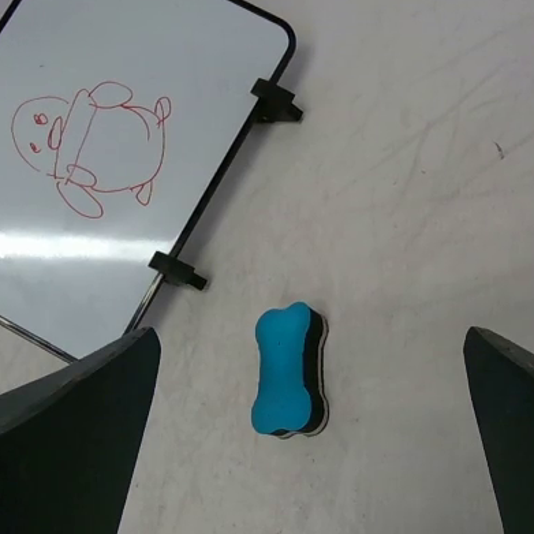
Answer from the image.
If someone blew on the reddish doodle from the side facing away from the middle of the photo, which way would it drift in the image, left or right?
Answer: Right.
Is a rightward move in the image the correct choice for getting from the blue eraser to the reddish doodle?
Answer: No.
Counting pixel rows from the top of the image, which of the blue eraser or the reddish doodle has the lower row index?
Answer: The reddish doodle.
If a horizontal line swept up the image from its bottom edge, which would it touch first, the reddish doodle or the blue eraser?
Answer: The blue eraser.
